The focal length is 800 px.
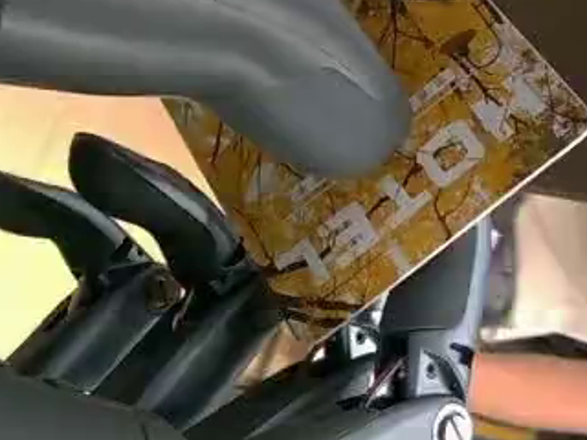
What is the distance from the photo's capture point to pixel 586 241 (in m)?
0.94

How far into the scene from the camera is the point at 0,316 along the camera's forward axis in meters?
0.41

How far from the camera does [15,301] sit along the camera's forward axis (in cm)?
41.2

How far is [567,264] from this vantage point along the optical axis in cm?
96.9

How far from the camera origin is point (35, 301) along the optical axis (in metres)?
0.42

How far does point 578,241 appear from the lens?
94.7cm
